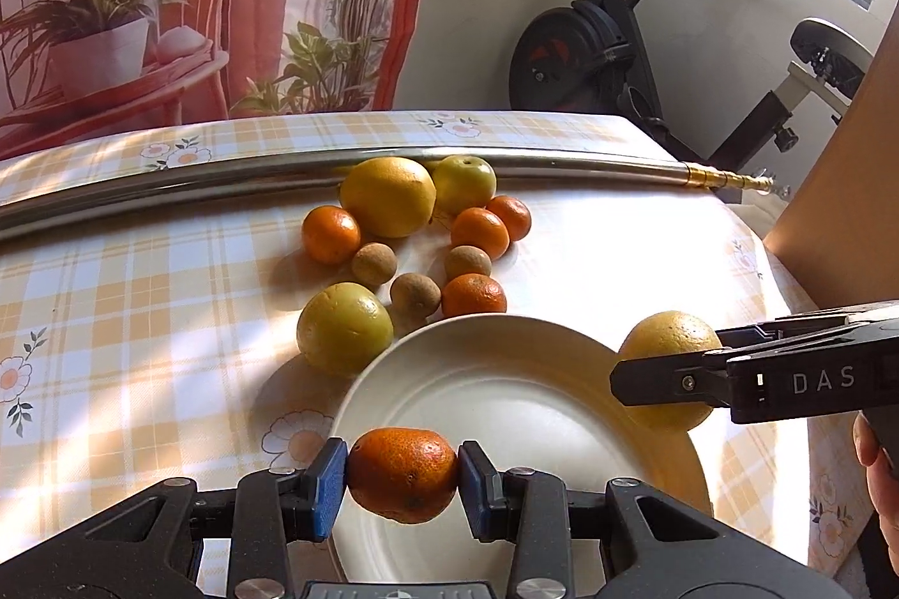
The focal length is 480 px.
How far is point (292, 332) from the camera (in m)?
0.260
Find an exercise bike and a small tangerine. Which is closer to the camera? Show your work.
Exercise bike: at (612, 45), depth ≈ 94.8 cm
Small tangerine: at (403, 472), depth ≈ 13.4 cm
Compare the depths: 13.4 < 94.8
Closer: small tangerine
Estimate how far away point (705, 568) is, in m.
0.057
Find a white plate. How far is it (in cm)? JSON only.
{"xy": [510, 389], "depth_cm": 25.2}
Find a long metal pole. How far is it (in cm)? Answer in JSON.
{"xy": [216, 177], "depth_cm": 30.2}
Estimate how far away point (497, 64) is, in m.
1.381
